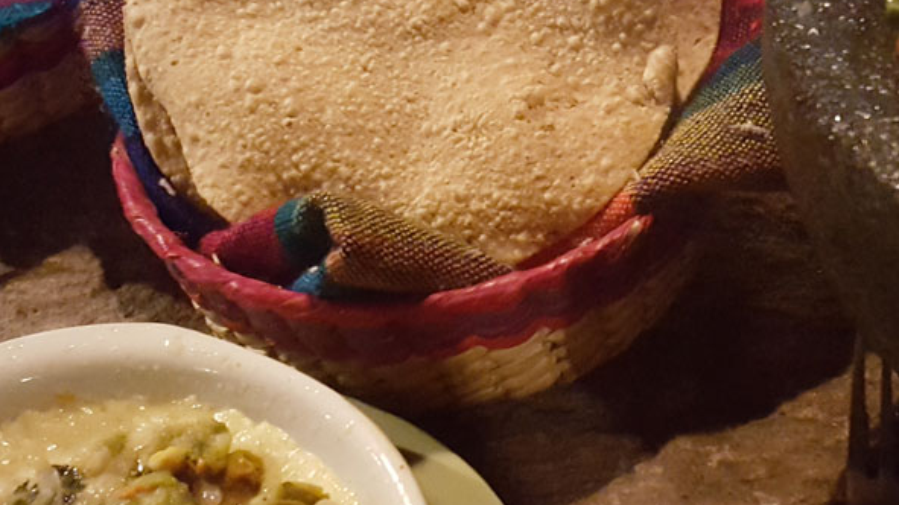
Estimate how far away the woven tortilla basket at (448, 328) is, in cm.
40.8
